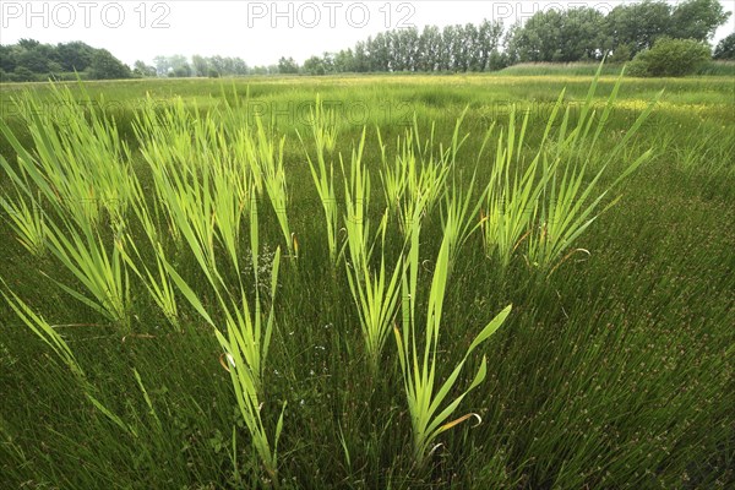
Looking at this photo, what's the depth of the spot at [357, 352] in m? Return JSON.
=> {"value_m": 1.49}
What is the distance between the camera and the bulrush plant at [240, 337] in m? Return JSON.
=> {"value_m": 1.12}
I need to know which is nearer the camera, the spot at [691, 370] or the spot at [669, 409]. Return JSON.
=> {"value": "spot at [669, 409]"}
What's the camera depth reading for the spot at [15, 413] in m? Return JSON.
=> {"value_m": 1.35}
